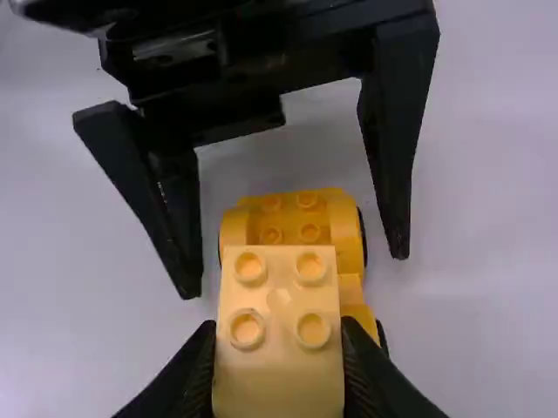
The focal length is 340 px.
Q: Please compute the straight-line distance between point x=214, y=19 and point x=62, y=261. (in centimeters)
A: 15 cm
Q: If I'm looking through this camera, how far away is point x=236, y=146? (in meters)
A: 0.21 m
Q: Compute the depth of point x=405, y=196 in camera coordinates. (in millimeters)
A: 124 mm
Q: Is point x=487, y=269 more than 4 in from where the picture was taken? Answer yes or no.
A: yes
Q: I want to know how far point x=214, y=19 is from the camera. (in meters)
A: 0.11 m
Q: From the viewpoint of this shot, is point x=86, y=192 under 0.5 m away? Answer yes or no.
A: yes
